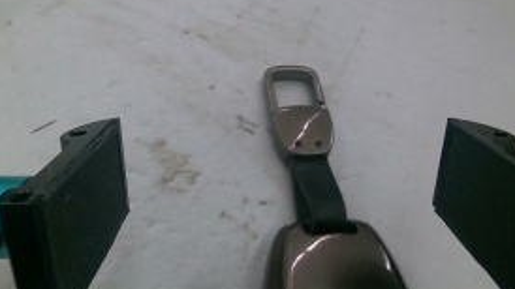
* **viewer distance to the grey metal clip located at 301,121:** 14.4 centimetres
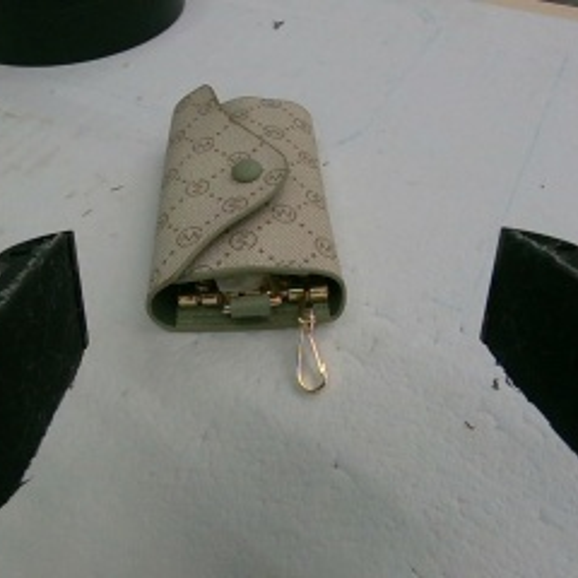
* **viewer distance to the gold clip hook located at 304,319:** 16.7 centimetres
